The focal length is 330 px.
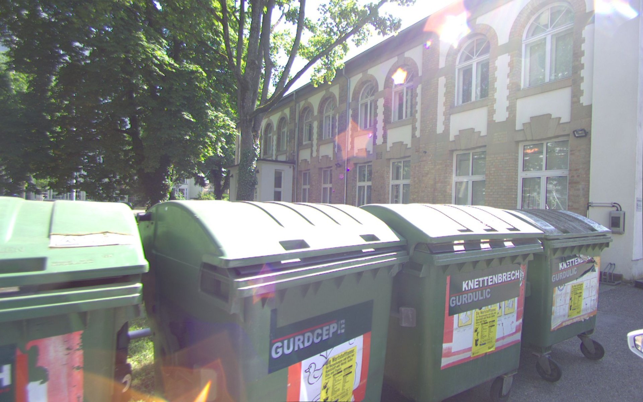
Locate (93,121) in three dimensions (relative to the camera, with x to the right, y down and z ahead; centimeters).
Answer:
(-930, -317, 1329)

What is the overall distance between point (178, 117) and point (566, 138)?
42.9 feet

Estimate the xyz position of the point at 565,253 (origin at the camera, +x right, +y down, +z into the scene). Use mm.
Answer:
(2215, 436, 3026)

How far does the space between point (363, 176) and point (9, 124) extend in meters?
12.8

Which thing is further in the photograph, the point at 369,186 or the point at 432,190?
the point at 369,186

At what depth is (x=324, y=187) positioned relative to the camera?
17757 mm

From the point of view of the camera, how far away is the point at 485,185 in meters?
9.80

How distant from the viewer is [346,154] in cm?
1530

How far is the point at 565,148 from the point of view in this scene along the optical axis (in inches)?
326

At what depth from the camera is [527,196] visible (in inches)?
375

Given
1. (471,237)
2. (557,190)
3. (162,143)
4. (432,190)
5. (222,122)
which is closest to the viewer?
(471,237)

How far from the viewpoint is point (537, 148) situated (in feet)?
30.6

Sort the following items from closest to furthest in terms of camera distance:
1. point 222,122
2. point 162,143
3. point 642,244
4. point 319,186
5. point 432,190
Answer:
point 642,244
point 432,190
point 162,143
point 222,122
point 319,186

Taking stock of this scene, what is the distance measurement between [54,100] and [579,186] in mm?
19639

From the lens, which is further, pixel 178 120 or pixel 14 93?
pixel 14 93

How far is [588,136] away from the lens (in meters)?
7.67

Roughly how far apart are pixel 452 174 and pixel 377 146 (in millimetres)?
3571

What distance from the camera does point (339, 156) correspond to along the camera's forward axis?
51.2 feet

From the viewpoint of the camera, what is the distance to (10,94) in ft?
48.0

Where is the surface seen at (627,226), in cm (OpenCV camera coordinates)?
(652, 48, 709)

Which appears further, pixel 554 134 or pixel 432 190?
pixel 432 190

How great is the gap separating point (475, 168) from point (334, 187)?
672 cm

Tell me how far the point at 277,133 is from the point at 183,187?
50.7 m
